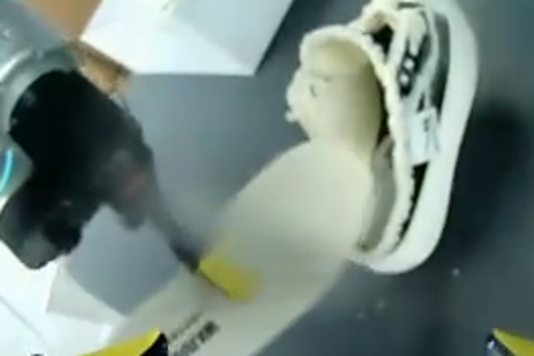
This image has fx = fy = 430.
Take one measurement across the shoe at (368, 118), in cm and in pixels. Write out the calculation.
Actual size: about 13.6 cm
Edges: (288, 100), (461, 139)
Size in the image = sqrt((461 - 288)^2 + (139 - 100)^2) = 177 px
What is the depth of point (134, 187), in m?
0.234
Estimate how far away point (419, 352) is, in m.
0.289
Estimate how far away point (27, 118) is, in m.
0.210
